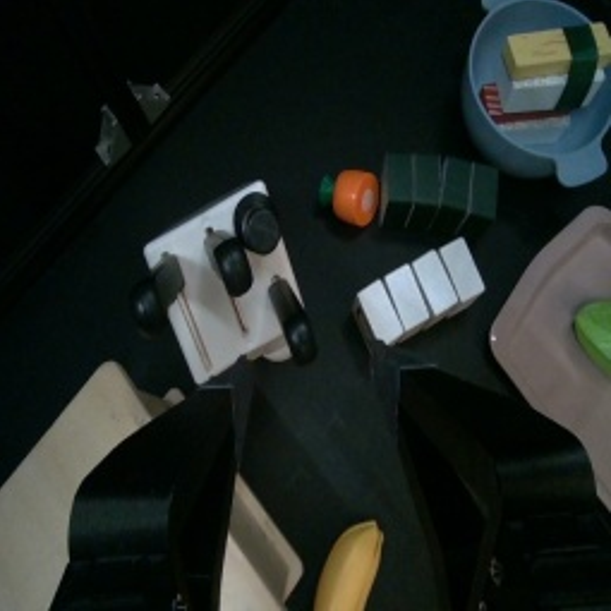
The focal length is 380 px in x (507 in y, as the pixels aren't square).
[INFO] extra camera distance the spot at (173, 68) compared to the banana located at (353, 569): 8.9 cm
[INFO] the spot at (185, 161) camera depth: 35.4 cm
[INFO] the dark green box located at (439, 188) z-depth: 30.3 cm
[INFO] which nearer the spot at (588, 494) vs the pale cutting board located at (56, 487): the spot at (588, 494)
